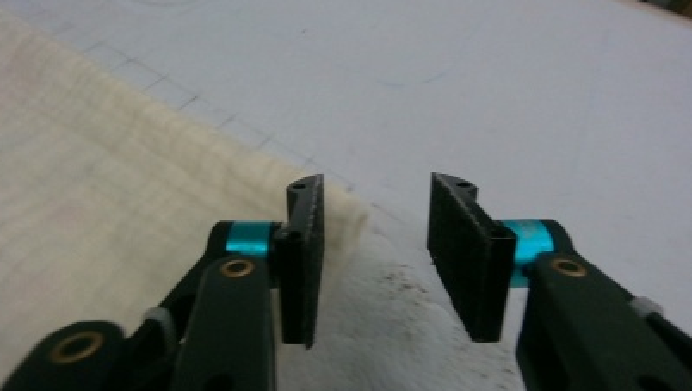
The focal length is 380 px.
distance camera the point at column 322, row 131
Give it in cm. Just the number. 15.7
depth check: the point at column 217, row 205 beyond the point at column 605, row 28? No.
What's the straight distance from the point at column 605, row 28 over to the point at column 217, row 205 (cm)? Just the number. 27.0
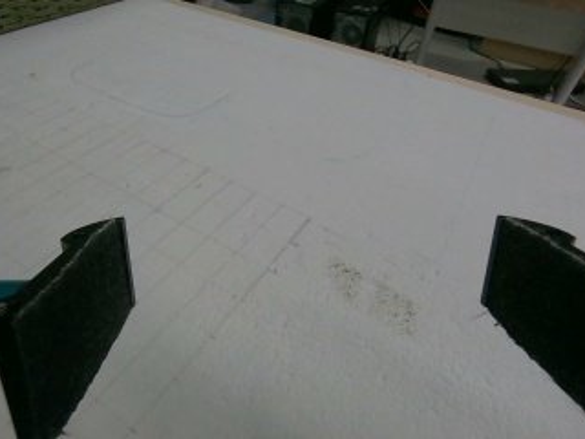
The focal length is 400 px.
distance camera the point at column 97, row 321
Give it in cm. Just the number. 7.6
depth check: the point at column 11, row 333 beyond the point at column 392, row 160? No.
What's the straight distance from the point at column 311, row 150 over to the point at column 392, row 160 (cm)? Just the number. 5.9
